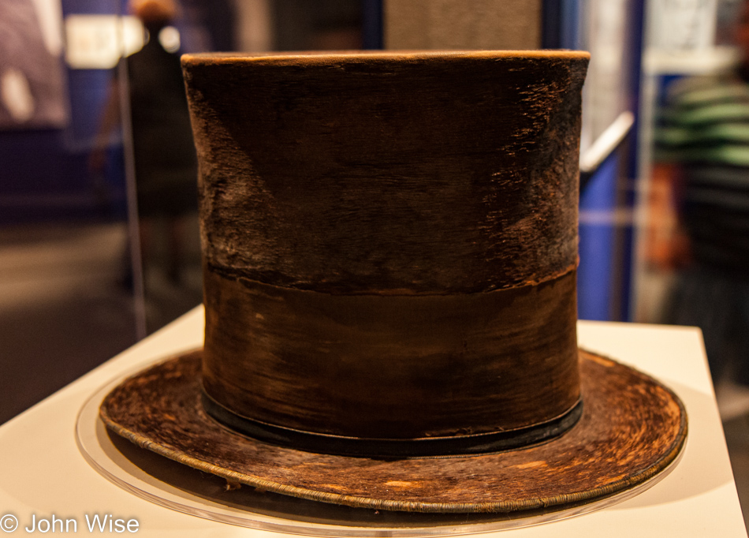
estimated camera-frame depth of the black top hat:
492 mm
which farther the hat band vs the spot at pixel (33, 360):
The spot at pixel (33, 360)
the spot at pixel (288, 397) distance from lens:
516 mm
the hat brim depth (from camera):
480 mm
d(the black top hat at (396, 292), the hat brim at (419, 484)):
87 mm
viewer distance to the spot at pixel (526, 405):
520 mm
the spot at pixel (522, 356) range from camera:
515 mm
